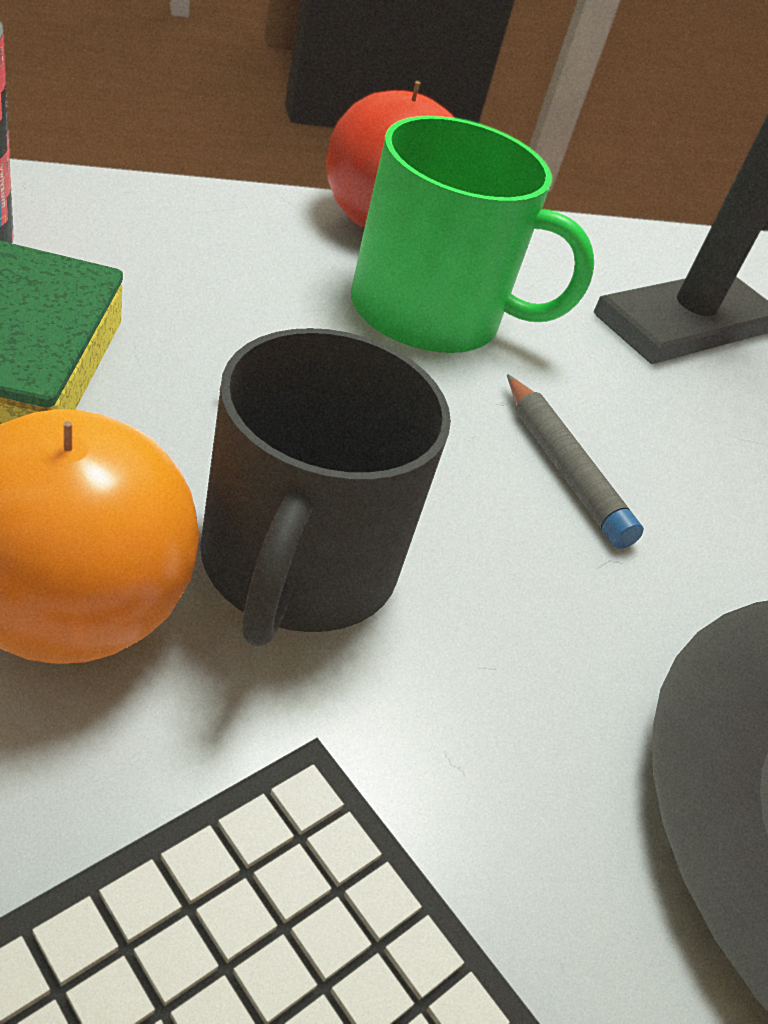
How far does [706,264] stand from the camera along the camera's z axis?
55.4cm

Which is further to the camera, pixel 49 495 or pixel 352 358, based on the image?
pixel 352 358

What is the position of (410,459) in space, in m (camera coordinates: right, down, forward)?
(0.010, -0.020, 0.377)

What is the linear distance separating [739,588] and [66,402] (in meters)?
0.302

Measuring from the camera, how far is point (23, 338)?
1.317 ft

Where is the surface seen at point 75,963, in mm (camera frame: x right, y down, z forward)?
(-80, 117, 252)

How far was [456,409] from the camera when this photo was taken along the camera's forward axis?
0.481 meters

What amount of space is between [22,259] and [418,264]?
185mm

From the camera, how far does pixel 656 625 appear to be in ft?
1.335

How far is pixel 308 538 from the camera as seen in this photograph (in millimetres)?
329

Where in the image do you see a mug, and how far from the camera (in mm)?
[342,514], 321 mm

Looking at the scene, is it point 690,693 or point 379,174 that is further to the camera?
point 379,174

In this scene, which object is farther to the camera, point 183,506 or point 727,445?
point 727,445

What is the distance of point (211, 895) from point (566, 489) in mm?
255

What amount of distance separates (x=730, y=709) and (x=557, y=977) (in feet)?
0.418

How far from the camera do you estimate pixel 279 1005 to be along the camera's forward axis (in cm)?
25.5

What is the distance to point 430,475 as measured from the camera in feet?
1.104

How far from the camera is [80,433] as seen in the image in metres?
0.302
